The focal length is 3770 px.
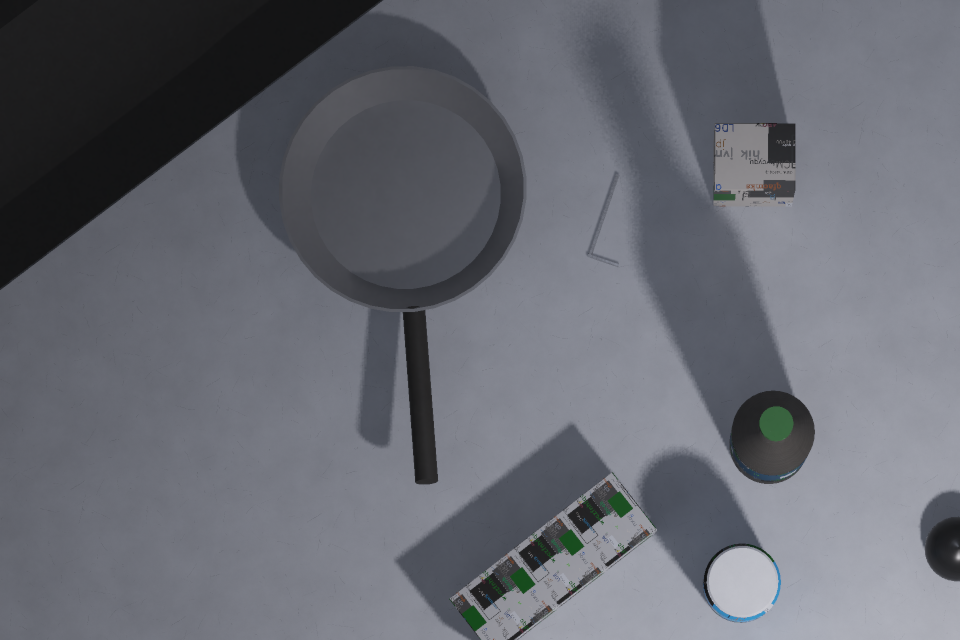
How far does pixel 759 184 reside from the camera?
354.2 centimetres

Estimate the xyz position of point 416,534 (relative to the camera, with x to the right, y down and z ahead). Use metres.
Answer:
(-0.061, 0.208, 3.646)

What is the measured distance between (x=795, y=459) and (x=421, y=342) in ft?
1.32

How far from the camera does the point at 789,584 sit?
362.2 cm

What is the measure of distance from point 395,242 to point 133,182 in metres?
0.49

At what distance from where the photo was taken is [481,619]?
11.698 ft

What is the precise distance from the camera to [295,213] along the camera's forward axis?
3653mm

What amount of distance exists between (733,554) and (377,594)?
370 mm

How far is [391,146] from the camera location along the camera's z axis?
368.0 centimetres

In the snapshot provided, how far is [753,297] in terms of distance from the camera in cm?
365.1

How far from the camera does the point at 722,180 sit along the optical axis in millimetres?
3544

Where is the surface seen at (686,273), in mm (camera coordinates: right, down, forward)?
(200, -45, 3657)

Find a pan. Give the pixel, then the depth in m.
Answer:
(404, 205), 3.674 m

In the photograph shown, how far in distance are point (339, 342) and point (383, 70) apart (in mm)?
268

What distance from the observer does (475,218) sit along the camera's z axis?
3.67 meters
